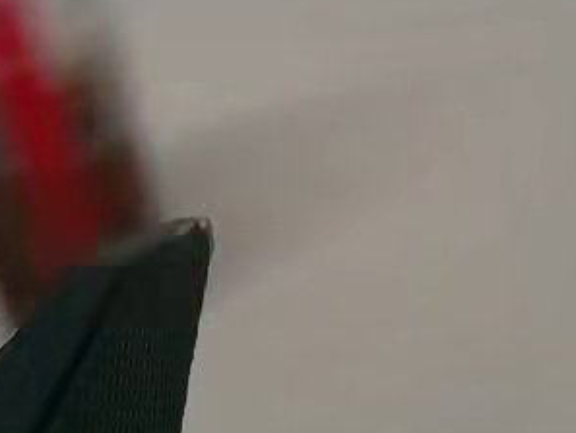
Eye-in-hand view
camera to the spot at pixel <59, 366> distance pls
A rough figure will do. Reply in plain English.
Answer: Along the camera's viewing axis, the spot at pixel <59, 366> is 7 cm out.
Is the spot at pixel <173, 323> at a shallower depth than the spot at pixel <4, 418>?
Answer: no
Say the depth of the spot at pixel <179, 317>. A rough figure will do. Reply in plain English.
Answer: The spot at pixel <179, 317> lies at roughly 9 cm from the camera.
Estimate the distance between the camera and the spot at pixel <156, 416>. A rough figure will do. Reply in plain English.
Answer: The spot at pixel <156, 416> sits 8 cm from the camera.
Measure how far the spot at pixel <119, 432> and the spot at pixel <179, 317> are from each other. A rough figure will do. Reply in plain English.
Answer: Straight-line distance, the spot at pixel <119, 432> to the spot at pixel <179, 317>: 2 cm.
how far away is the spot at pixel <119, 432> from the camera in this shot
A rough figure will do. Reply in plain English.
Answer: The distance between the lens and the spot at pixel <119, 432> is 7 cm.
